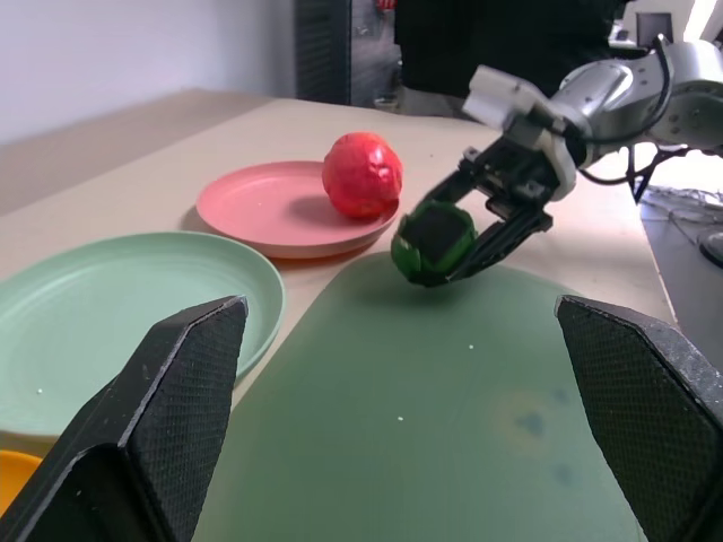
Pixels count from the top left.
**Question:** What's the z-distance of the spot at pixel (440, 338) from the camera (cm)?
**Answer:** About 29.4 centimeters

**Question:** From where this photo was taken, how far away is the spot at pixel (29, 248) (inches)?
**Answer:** About 15.1 inches

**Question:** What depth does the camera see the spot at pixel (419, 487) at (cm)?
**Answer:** About 20.8 centimeters

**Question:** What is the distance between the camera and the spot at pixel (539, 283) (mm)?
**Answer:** About 348 millimeters

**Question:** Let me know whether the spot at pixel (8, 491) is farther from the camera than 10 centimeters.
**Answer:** Yes

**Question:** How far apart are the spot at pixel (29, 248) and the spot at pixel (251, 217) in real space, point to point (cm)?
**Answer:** About 19.2 centimeters

